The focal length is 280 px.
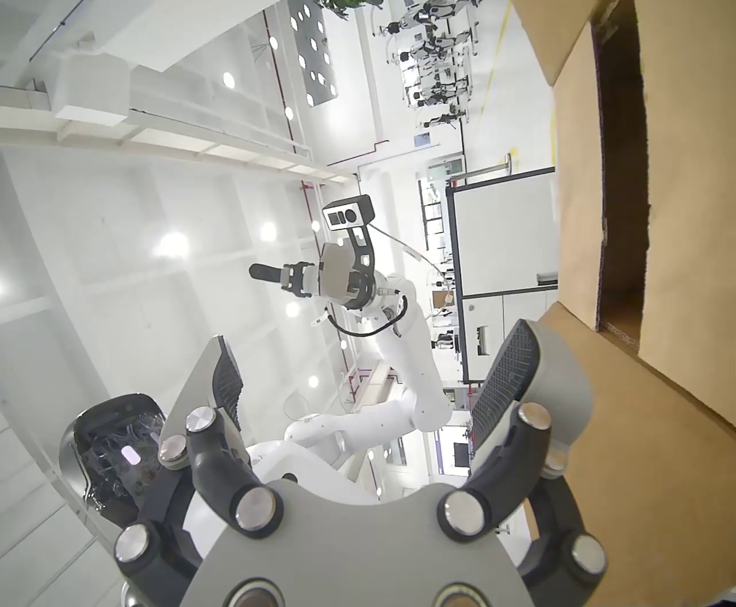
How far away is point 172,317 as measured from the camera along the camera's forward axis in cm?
418.0

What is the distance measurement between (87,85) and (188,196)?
69.91 inches

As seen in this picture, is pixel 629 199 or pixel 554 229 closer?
pixel 629 199

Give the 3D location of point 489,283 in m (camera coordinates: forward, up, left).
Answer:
(0.916, 0.086, -0.429)

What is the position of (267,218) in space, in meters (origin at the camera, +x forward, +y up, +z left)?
(5.422, 1.788, 1.836)

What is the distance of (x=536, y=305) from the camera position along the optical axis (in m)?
0.898

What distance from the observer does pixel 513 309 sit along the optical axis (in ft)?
3.033

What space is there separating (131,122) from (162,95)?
2.451 ft

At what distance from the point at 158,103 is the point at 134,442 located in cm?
496.1

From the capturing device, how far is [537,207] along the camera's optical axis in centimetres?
80.2

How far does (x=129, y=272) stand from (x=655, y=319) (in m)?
4.904

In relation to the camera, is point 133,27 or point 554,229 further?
point 133,27

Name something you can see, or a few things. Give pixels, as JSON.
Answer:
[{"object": "box", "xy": [679, 202]}]

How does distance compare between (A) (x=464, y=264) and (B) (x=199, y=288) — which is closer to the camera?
(A) (x=464, y=264)

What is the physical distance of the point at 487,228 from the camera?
862 mm

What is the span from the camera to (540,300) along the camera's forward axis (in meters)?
0.889

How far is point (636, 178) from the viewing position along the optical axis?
0.264m

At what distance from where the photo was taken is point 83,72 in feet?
8.518
